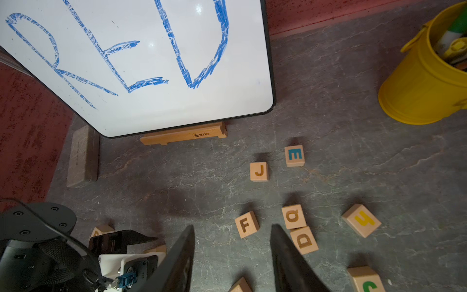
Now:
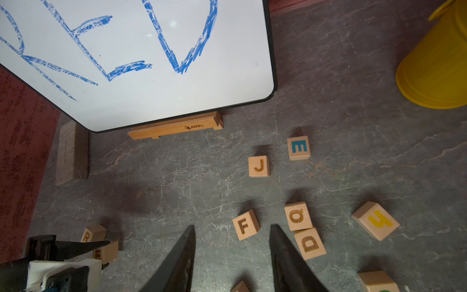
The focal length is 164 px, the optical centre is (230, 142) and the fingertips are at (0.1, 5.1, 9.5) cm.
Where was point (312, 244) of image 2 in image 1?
[306, 241]
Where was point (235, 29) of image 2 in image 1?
[242, 55]
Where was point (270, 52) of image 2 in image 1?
[270, 72]
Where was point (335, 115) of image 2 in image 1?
[327, 127]
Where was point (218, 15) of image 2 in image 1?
[228, 44]
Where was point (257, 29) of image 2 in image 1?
[259, 56]
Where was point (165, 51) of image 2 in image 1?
[181, 70]
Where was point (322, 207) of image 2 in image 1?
[315, 209]
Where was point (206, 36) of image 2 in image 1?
[217, 59]
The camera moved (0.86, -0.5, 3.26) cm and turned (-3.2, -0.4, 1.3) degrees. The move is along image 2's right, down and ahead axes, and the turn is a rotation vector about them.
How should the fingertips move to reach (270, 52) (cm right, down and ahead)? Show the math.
Same point in image 1: (270, 72)
Lens distortion: small
Without the rotation = (270, 72) rotated by (3.2, 0.4, -1.3) degrees = (271, 60)
Parallax in y = 60 - 52 = 8 px, too small to triangulate
Depth by eye ≈ 20.0 cm
Right of the camera ≈ 4.9 cm
Down from the camera ≈ -10.3 cm
From the fingertips = (right, down, depth) - fingertips = (4.9, -10.3, 20.0) - (0.1, 5.1, 9.5) = (4.8, -15.4, 10.5) cm
Between the fingers? no
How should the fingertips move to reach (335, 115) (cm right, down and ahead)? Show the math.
Same point in image 1: (327, 127)
Lens distortion: small
Without the rotation = (327, 127) rotated by (3.2, 0.4, -1.3) degrees = (329, 115)
Parallax in x = 329 - 335 = -6 px, too small to triangulate
Depth by eye ≈ 26.2 cm
Right of the camera ≈ 16.8 cm
Down from the camera ≈ -4.1 cm
From the fingertips = (right, down, depth) - fingertips = (16.8, -4.1, 26.2) - (0.1, 5.1, 9.5) = (16.7, -9.2, 16.7) cm
Between the fingers? no
